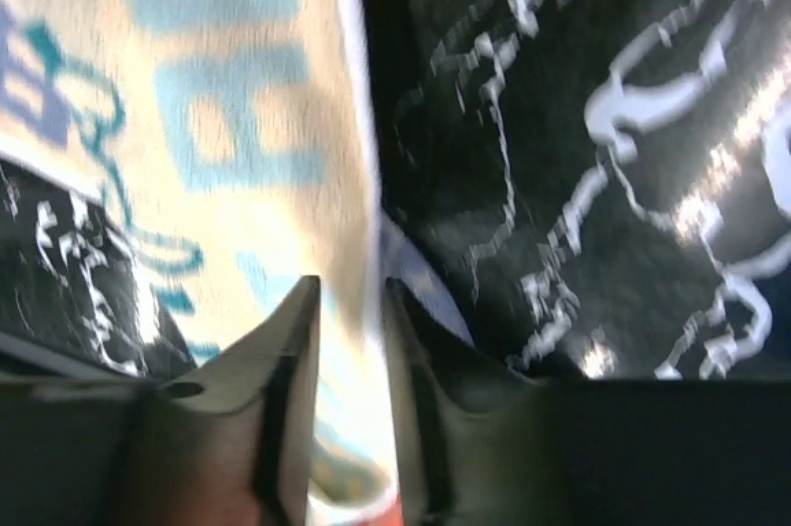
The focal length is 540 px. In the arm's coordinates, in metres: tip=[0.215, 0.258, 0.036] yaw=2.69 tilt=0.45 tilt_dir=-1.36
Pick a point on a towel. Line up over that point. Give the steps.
Towel: at (158, 51)
Where the gripper would land: (351, 290)
Offset right in the picture ≈ -0.047 m
Offset up in the picture ≈ 0.063 m
Picture right, in the arm's axes = (cos(yaw), sin(yaw)) = (cos(2.69), sin(2.69)) = (-0.900, 0.436)
Picture up, in the arm's axes = (-sin(yaw), cos(yaw)) = (-0.436, -0.900)
Move = offset right · picture right + offset up · picture up = -0.047 · (-0.900, 0.436) + 0.063 · (-0.436, -0.900) = (0.015, -0.077) m
New position = tip + move = (0.215, 0.258) + (0.015, -0.077) = (0.230, 0.181) m
Length of the move = √(0.015² + (-0.077)²) = 0.078 m
Already lined up (within 0.02 m)? 0.078 ≥ 0.02, so no
